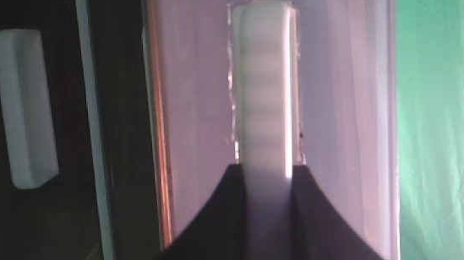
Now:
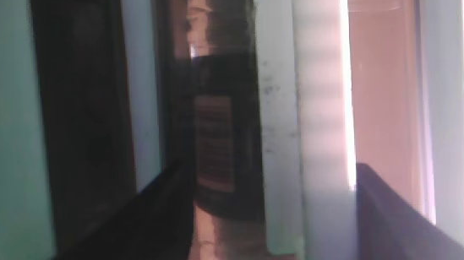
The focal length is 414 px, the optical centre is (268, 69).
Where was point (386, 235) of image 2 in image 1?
on the gripper
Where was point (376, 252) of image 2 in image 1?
on the gripper
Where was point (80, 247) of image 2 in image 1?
on the gripper
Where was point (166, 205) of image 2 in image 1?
on the gripper
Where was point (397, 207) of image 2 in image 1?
on the gripper
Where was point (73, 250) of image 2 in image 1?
on the gripper
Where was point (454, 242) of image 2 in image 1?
on the gripper
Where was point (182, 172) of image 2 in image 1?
on the gripper
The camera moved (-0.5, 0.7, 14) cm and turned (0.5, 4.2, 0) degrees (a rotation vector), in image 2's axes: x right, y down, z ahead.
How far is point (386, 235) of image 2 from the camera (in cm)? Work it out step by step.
In image 1: it moves with the camera, so can't triangulate
Depth ≈ 8.5 cm
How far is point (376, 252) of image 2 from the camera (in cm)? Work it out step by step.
In image 1: it moves with the camera, so can't triangulate
Depth ≈ 9.1 cm
